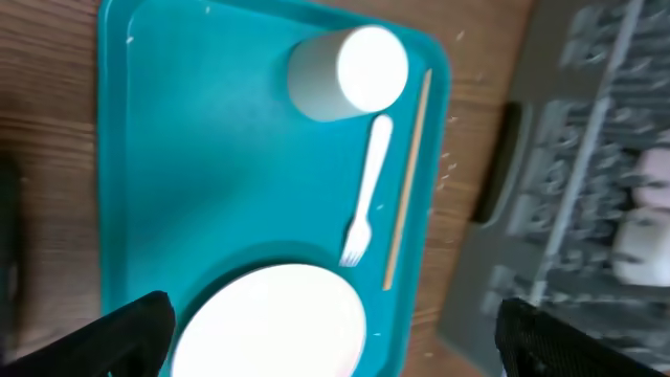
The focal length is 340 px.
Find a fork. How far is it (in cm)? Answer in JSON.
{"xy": [359, 235], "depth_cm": 35.3}
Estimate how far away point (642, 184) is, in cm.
48.3
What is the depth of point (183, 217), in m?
0.283
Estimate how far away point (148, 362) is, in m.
0.084
